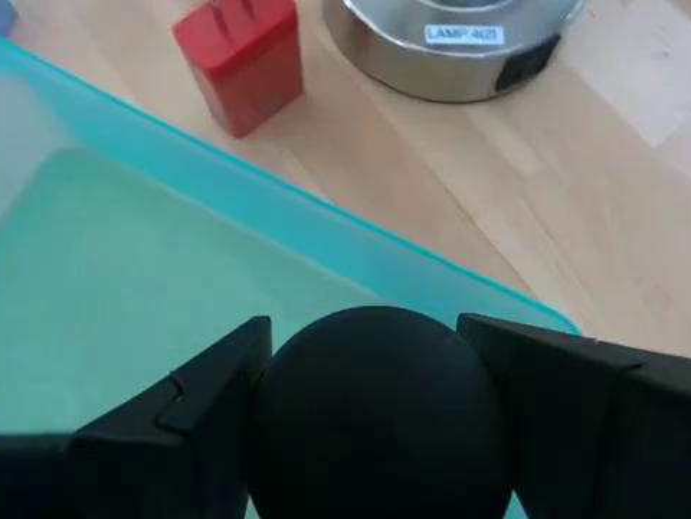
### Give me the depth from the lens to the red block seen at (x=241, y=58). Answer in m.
0.182m

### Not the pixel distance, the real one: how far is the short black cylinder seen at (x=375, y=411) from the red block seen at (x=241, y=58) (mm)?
155mm

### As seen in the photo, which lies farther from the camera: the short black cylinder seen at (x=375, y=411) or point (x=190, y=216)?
point (x=190, y=216)

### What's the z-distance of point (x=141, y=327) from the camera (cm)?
20.4cm

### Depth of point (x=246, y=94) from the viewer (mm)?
203mm

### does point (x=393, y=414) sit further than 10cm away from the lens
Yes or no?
no

